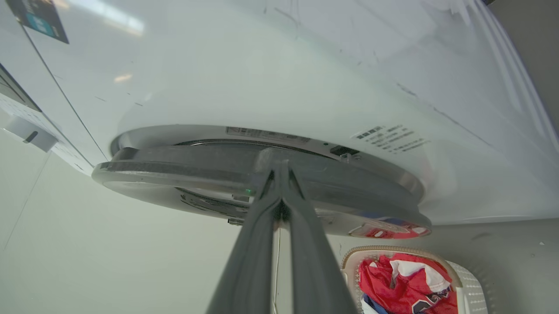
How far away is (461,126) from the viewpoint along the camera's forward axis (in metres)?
0.150

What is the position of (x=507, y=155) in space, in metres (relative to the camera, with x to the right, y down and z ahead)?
(0.210, 0.000, 0.186)

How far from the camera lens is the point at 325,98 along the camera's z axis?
13.2 centimetres

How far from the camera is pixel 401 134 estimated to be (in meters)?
0.158

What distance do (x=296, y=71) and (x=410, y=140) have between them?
111 mm

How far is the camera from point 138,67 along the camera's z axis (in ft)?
0.404

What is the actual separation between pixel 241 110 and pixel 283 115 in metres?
0.030

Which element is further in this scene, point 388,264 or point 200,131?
point 388,264

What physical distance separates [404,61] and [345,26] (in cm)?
4.7

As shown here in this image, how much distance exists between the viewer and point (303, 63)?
11.0 cm

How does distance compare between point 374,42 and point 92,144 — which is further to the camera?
point 92,144

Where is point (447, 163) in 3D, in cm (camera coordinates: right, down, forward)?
(15.6, 0.8, 19.3)

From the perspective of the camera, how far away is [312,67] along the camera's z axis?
111 millimetres

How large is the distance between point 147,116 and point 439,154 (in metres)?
0.243

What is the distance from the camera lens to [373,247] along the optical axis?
1.749 ft

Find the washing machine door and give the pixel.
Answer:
(183, 168)

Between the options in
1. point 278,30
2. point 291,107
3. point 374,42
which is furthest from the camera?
point 291,107

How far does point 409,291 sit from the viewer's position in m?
0.492
